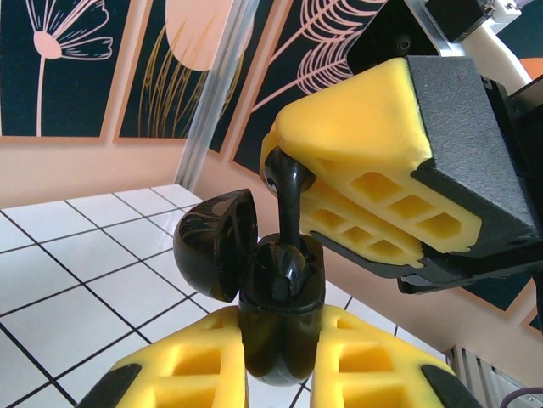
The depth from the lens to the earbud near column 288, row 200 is eighty-eight millimetres.
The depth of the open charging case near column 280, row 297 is seventy-five millimetres.
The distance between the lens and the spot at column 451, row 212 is eighty-eight millimetres.
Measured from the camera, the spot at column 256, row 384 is seventy-six millimetres away.
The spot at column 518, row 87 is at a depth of one hundred thirty-four millimetres.
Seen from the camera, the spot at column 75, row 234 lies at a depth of five hundred nineteen millimetres.
